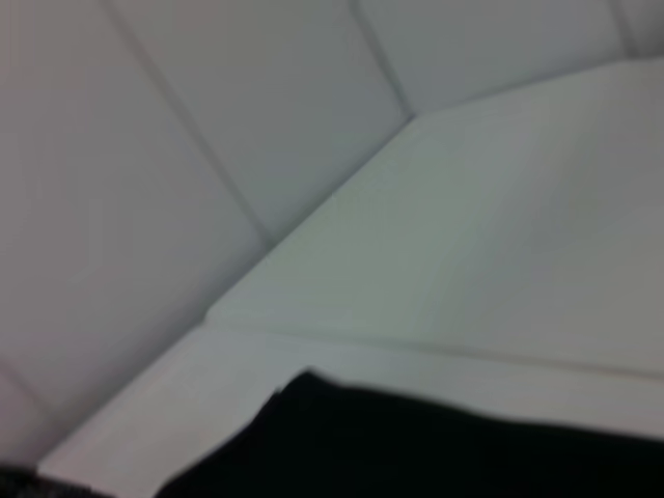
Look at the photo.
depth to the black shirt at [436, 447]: 17 inches
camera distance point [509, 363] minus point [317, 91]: -21 inches
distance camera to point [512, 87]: 39 inches
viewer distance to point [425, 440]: 17 inches
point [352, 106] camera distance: 42 inches
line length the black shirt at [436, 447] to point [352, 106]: 29 inches
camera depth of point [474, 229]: 27 inches
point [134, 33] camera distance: 32 inches
